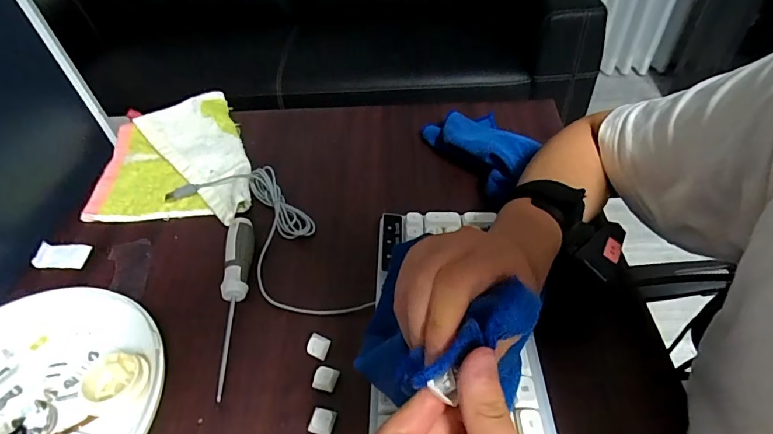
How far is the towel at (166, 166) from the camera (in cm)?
54.4
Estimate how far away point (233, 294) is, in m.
0.379
